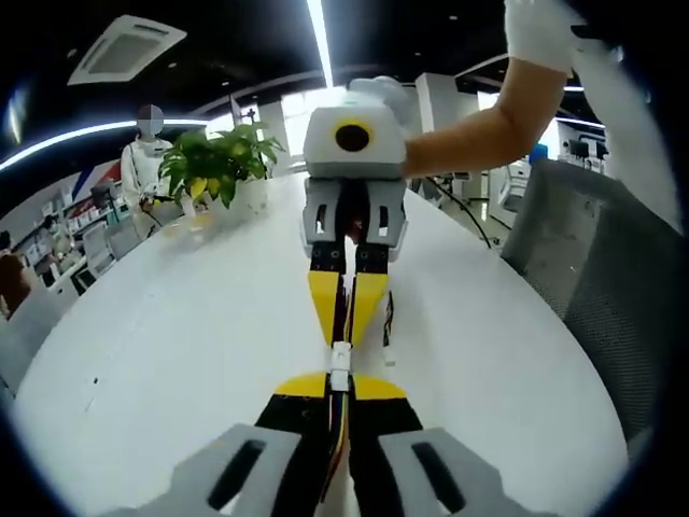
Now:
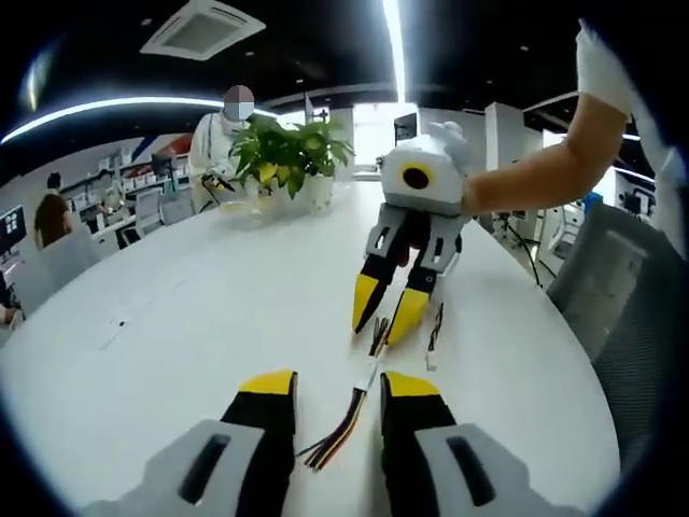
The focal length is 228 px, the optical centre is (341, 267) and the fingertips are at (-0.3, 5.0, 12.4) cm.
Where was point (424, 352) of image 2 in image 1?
[381, 348]
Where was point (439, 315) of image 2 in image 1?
[390, 304]
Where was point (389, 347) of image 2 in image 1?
[352, 345]
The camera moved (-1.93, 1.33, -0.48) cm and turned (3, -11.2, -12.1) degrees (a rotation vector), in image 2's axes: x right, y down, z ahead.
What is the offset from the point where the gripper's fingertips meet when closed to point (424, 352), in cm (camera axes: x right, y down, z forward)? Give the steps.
Same point in image 1: (381, 348)
Lens distortion: too large to triangulate
Depth ≈ 18.1 cm
Right of the camera ≈ 7.3 cm
Down from the camera ≈ 7.5 cm
Offset = (right, down, depth) - fingertips = (7.3, 7.5, 18.1) - (-0.3, 5.0, 12.4) = (7.6, 2.5, 5.7) cm
Between the fingers? no
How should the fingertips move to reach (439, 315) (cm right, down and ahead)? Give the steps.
Same point in image 1: (390, 304)
Lens distortion: too large to triangulate
Depth ≈ 22.6 cm
Right of the camera ≈ 10.5 cm
Down from the camera ≈ 5.1 cm
Offset = (right, down, depth) - fingertips = (10.5, 5.1, 22.6) - (-0.3, 5.0, 12.4) = (10.8, 0.1, 10.2) cm
Between the fingers? no
